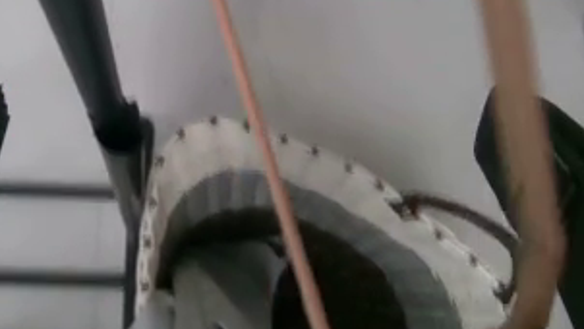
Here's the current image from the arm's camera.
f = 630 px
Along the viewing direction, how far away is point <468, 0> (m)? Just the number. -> 1.260
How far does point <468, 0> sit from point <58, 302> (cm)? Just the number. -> 94.2
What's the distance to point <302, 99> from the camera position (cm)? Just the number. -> 114.7
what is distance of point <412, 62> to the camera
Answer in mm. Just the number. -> 1209
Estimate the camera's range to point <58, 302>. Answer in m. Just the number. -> 0.994
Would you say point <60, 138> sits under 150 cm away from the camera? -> yes
